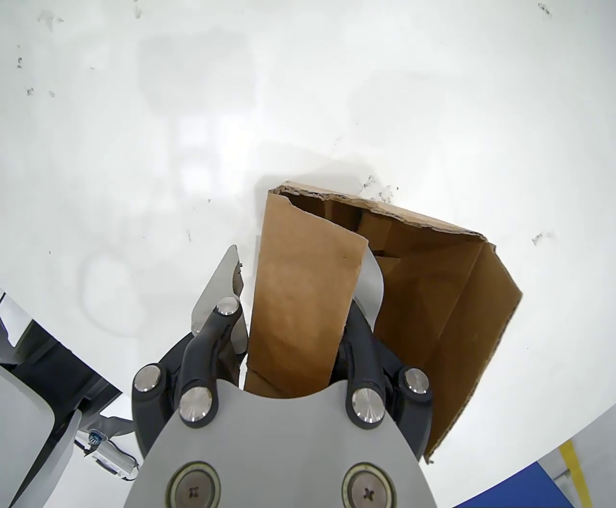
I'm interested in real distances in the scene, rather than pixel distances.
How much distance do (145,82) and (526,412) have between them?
44.2 cm

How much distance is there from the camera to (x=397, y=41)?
0.428 ft

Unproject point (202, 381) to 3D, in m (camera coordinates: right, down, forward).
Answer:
(-0.026, 0.037, 0.064)

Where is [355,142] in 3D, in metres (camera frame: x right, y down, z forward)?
(0.038, -0.069, 0.147)

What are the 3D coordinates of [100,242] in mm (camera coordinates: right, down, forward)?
(-143, -5, 166)

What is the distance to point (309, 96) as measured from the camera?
0.14 meters

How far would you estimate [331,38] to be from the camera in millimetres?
130

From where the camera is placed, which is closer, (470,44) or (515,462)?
(470,44)

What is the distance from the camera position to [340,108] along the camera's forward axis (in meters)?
0.14

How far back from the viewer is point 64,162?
15.1 centimetres

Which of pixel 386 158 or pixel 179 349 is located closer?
pixel 179 349

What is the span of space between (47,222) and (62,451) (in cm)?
34.7

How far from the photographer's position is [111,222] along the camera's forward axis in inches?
6.38

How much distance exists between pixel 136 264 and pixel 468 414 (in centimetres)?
33.3

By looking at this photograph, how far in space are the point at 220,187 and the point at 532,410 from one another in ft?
1.22

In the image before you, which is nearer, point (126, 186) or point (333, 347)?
point (333, 347)

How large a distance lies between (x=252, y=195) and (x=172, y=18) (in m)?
0.11

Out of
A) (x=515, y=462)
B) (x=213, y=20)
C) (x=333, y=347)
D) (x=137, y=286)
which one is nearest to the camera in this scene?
(x=333, y=347)

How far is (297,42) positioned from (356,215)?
4.42 inches

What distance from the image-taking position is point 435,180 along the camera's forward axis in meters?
0.15

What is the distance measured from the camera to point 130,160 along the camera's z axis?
151 mm

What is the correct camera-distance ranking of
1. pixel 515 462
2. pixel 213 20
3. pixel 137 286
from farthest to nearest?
pixel 515 462 → pixel 137 286 → pixel 213 20

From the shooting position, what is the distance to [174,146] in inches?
5.83
